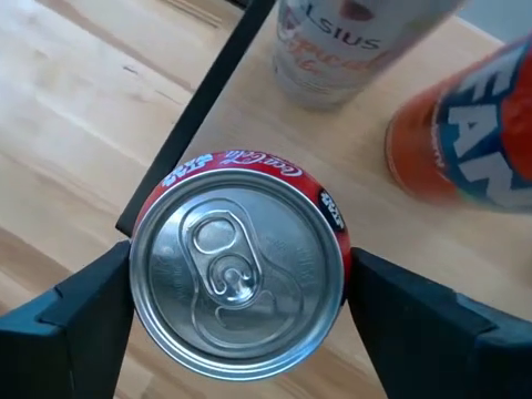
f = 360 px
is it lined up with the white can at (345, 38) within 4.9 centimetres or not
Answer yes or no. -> No.
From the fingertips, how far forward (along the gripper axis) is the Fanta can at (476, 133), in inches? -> 1.0
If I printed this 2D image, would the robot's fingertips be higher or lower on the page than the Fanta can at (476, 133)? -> Lower.
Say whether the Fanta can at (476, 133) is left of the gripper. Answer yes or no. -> No.
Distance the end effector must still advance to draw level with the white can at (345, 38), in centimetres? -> 2.8
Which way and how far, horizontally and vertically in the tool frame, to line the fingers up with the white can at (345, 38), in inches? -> 1.2 to the right, 2.5 up
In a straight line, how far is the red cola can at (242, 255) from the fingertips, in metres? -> 0.018
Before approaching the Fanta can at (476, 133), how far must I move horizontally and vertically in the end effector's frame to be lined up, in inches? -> 3.1 to the right, 1.4 up
